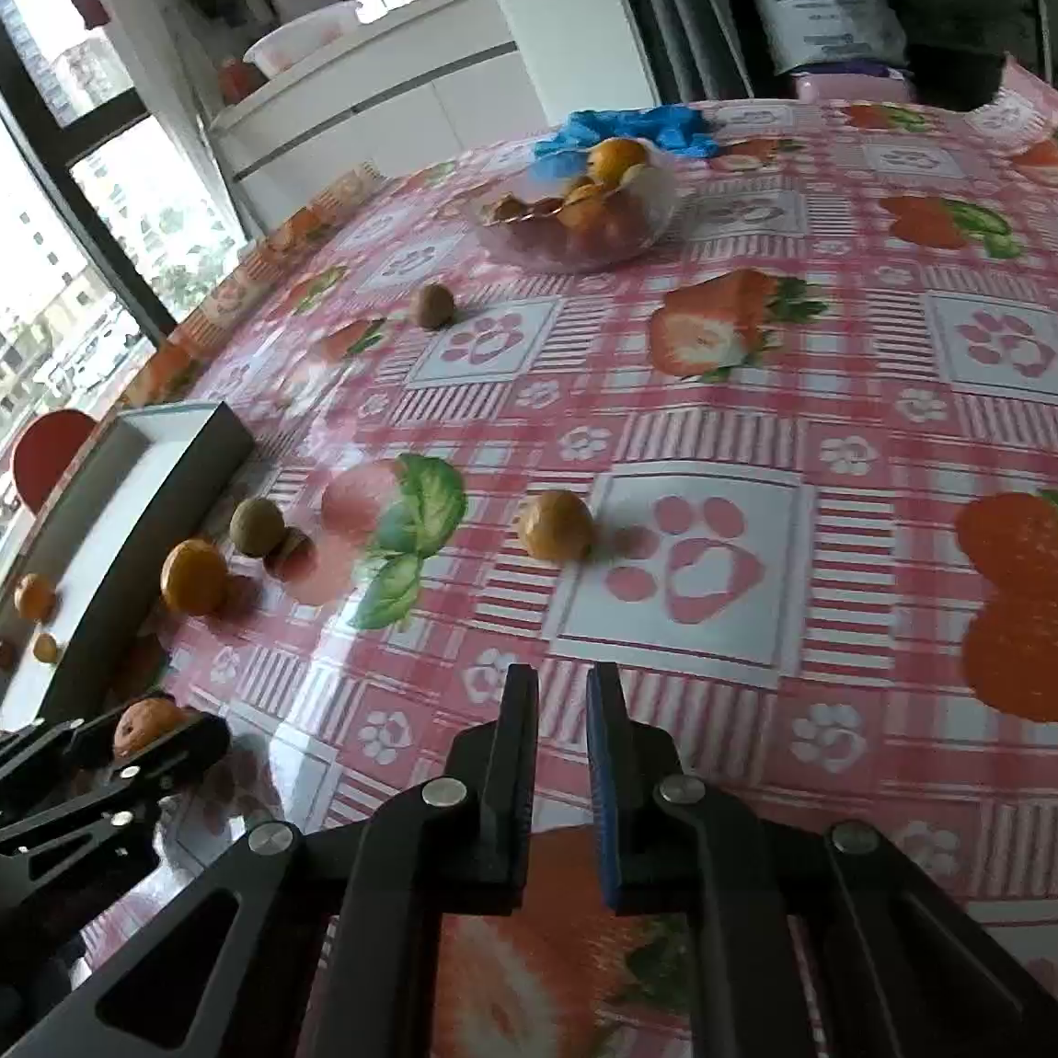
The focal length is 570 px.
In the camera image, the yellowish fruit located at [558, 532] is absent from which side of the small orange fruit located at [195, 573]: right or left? left
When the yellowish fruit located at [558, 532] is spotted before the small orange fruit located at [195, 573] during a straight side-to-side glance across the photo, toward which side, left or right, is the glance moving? left
